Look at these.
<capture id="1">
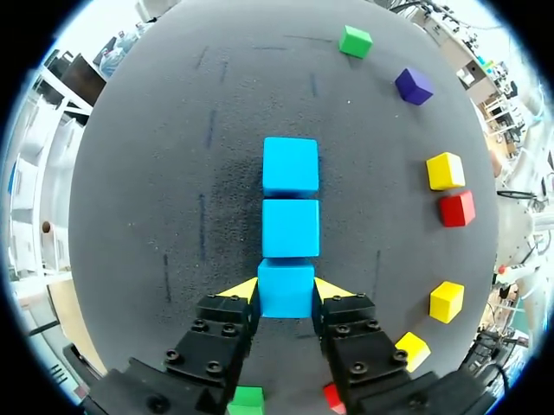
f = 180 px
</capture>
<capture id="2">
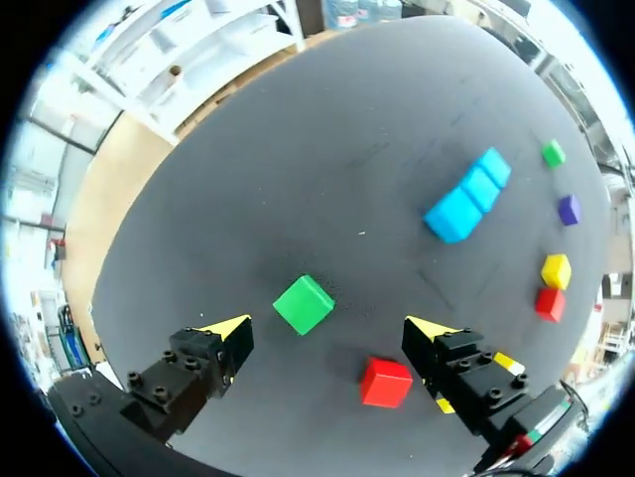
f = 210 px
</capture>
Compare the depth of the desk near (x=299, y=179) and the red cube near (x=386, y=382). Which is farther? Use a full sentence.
Comparing the desk near (x=299, y=179) with the red cube near (x=386, y=382), the object at greater depth is the desk.
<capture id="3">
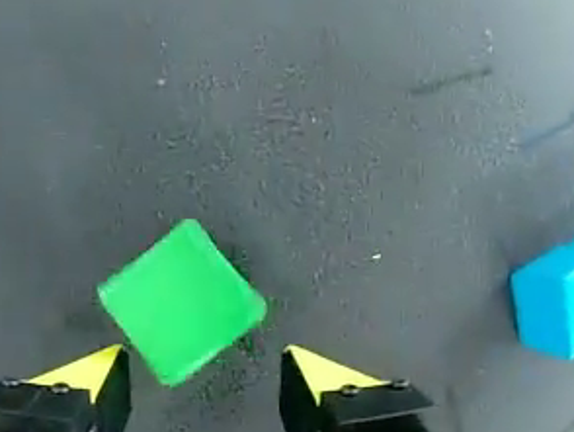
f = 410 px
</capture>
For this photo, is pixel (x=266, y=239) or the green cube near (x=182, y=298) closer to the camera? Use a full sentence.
Of pixel (x=266, y=239) and the green cube near (x=182, y=298), the camera is closer to the green cube near (x=182, y=298).
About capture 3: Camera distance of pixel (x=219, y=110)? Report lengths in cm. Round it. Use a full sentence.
The camera sees pixel (x=219, y=110) at a depth of 13 centimetres.
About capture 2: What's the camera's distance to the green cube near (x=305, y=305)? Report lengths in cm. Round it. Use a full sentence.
The camera sees the green cube near (x=305, y=305) at a depth of 14 centimetres.
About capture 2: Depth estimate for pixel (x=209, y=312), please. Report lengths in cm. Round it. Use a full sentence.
The range from the camera to pixel (x=209, y=312) is 17 centimetres.
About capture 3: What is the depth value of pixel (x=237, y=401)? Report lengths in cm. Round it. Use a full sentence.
Looking through the camera, pixel (x=237, y=401) is about 12 centimetres away.
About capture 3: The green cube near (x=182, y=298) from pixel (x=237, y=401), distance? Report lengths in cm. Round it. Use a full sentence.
From the green cube near (x=182, y=298) to pixel (x=237, y=401) it is 4 centimetres.
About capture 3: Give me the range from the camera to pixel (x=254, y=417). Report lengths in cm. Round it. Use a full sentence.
Looking through the camera, pixel (x=254, y=417) is about 12 centimetres away.
